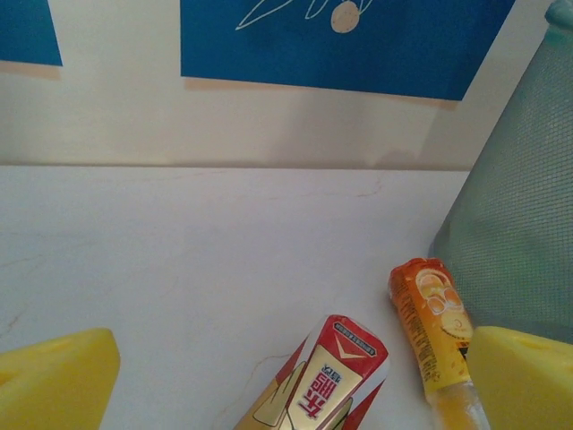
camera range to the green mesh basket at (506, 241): 13 inches
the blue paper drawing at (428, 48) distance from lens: 18 inches
